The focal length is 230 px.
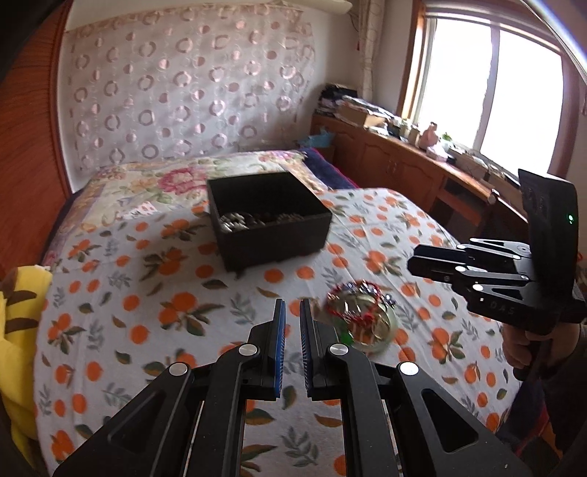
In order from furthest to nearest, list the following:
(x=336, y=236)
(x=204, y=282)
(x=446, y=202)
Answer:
1. (x=446, y=202)
2. (x=336, y=236)
3. (x=204, y=282)

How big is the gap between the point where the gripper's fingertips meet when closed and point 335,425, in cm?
11.0

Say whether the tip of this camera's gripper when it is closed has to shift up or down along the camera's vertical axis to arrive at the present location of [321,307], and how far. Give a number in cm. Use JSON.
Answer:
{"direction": "down", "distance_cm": 2.4}

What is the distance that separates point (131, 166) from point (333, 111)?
5.863ft

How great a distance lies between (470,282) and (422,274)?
0.048 metres

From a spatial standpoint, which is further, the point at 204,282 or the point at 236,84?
the point at 236,84

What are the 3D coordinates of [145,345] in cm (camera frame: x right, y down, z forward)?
(-13.5, 8.7, 16.0)

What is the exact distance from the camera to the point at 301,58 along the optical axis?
5.106ft

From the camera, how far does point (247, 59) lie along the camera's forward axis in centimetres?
140.8

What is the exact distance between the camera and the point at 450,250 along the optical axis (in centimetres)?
17.2

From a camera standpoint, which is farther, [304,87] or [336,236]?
[304,87]

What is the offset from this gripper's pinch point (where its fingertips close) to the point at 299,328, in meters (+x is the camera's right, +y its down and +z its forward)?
(0.006, 0.039, 0.074)

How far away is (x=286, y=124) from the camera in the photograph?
1.970 meters

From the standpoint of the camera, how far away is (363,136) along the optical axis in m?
1.565

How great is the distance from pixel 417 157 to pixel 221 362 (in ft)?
5.044

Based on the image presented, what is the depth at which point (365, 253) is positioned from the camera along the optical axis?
298mm

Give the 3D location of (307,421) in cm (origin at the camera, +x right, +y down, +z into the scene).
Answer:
(1.1, 13.3, 13.8)

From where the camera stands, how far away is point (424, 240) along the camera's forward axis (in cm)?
34.7

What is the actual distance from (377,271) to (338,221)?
4.37 inches

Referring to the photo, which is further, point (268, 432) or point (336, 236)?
point (336, 236)

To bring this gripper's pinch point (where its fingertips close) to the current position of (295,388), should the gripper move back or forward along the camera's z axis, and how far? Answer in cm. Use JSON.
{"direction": "forward", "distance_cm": 2.9}

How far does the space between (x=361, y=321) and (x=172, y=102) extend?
2.069 m

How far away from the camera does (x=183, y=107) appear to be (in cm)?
147.4

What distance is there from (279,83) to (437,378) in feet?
7.397

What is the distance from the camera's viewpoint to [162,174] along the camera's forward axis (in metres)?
1.017

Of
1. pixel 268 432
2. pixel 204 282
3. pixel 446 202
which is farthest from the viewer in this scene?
pixel 446 202

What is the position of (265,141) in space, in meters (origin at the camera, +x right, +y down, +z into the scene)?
(-0.266, -1.057, 2.007)
